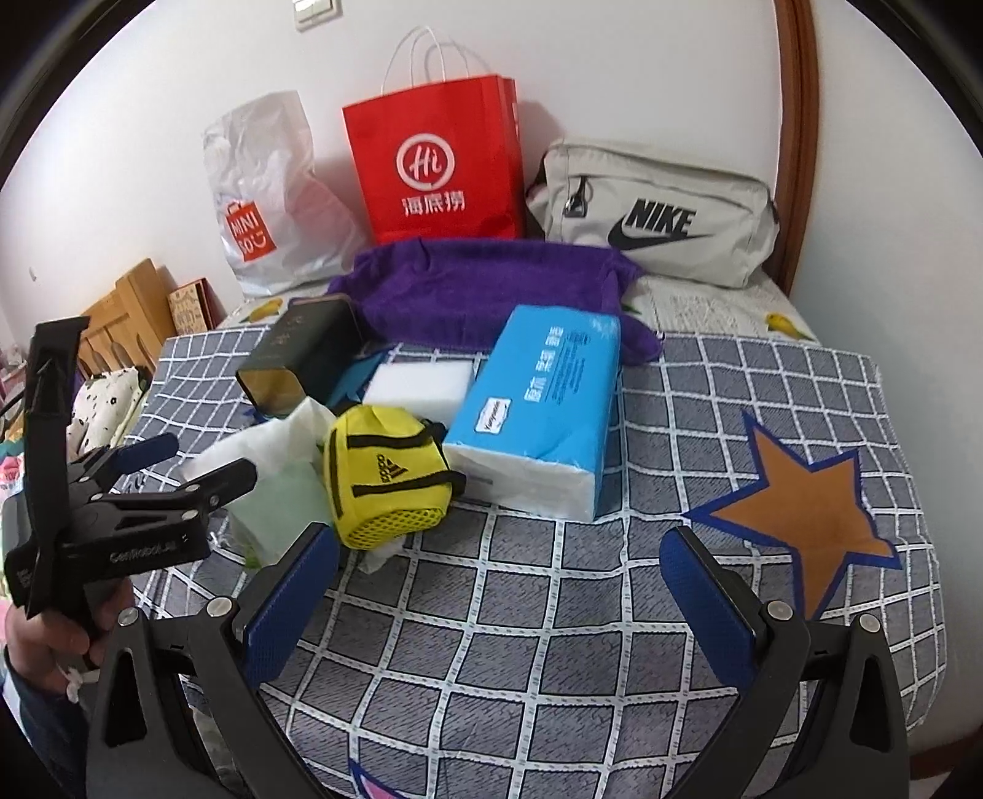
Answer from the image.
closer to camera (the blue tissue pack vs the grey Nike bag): blue tissue pack
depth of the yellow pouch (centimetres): 21
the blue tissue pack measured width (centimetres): 9
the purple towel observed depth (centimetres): 44
